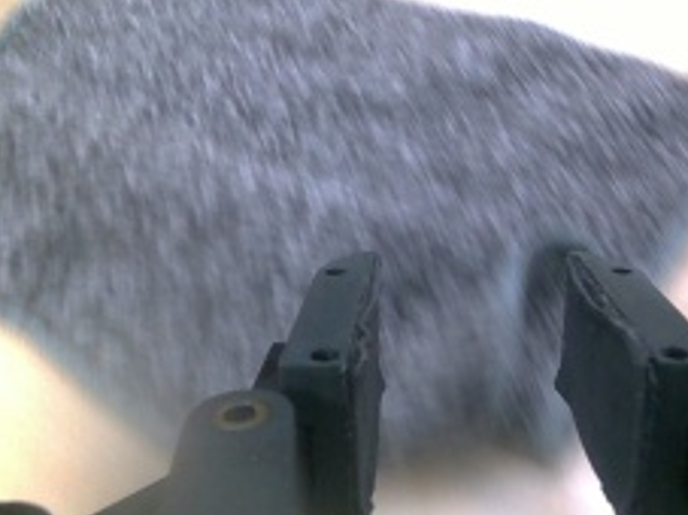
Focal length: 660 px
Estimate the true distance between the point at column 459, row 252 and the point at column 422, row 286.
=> The direct distance between the point at column 459, row 252 and the point at column 422, row 286 works out to 1.4 centimeters.
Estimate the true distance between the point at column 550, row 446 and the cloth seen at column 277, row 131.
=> The direct distance between the point at column 550, row 446 and the cloth seen at column 277, row 131 works out to 13.8 centimeters.
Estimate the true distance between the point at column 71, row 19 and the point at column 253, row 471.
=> The direct distance between the point at column 71, row 19 and the point at column 253, row 471 works out to 29.2 centimeters.
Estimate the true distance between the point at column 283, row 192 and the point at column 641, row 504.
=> The direct distance between the point at column 283, row 192 and the point at column 641, row 504 works out to 15.5 centimeters.
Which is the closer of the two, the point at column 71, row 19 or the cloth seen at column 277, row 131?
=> In this photo, of the point at column 71, row 19 and the cloth seen at column 277, row 131, the one closer to the camera is the cloth seen at column 277, row 131.
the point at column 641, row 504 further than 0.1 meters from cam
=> No.
